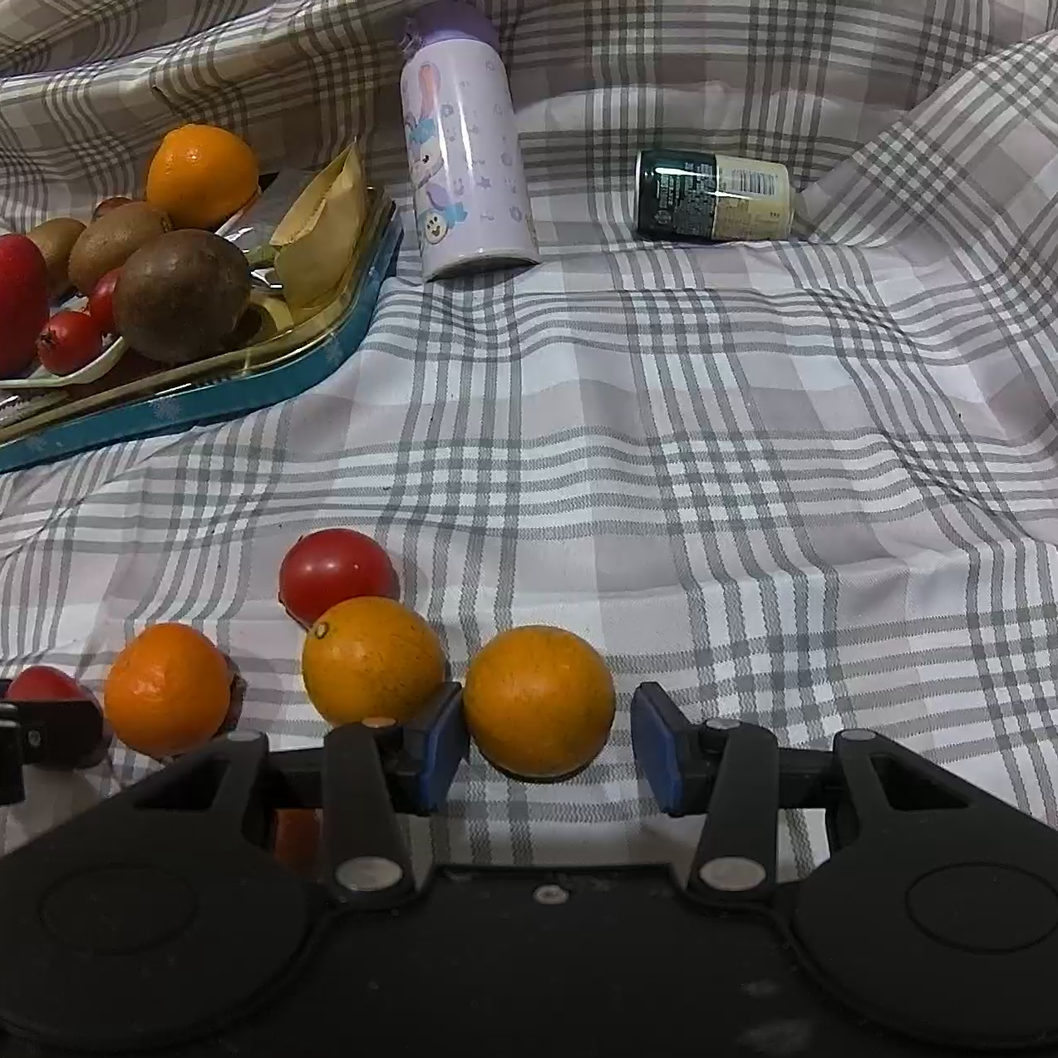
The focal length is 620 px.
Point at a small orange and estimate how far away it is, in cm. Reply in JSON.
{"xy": [538, 703], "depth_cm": 12.7}
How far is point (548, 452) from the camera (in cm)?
23.0
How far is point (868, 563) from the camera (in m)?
0.183
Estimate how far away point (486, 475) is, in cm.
22.8
